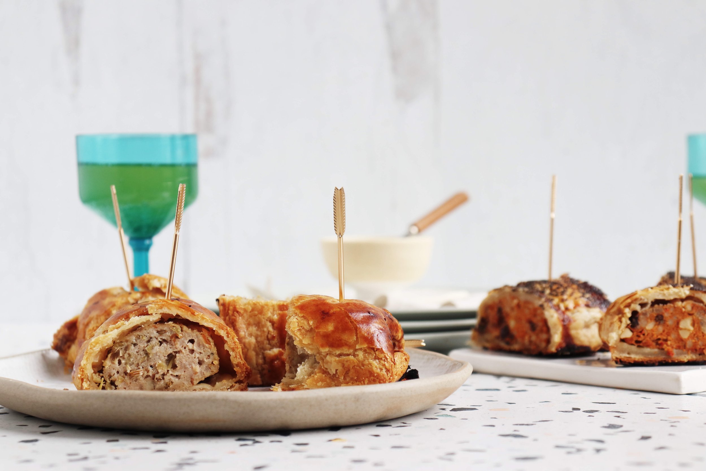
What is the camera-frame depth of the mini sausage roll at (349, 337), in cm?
87.5
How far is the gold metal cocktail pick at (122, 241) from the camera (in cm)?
99.4
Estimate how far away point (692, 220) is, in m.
1.030
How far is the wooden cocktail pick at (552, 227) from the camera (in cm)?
103.8
